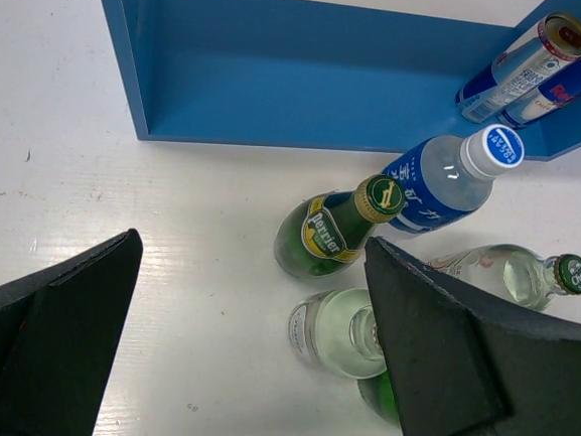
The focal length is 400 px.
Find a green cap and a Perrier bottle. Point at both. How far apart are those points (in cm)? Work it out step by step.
Green cap: at (572, 270), depth ≈ 26.5 cm
Perrier bottle: at (321, 239), depth ≈ 28.8 cm
Difference in the image plane ≈ 16.9 cm
Depth difference = 28.8 − 26.5 = 2.3 cm
Distance = √(difference in the image plane² + depth difference²) = √(16.9² + 2.3²) = 17.1 cm
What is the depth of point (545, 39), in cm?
36.6
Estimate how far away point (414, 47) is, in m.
0.505
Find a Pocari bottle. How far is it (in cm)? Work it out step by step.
Location: (446, 174)
Edge pixels: (433, 138), (471, 213)
Apparent size = √((471 − 433)² + (213 − 138)²) = 84 px
Physical size ≈ 5.8 cm
Depth = focal length × physical size ÷ apparent size = 400 × 5.8 ÷ 84 = 27.6 cm
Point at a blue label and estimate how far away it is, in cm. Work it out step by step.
Location: (424, 213)
Edge pixels: (395, 161), (437, 228)
Apparent size = √((437 − 395)² + (228 − 161)²) = 79 px
Physical size ≈ 6.0 cm
Depth = focal length × physical size ÷ apparent size = 400 × 6.0 ÷ 79 = 30.4 cm
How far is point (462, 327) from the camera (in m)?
0.076
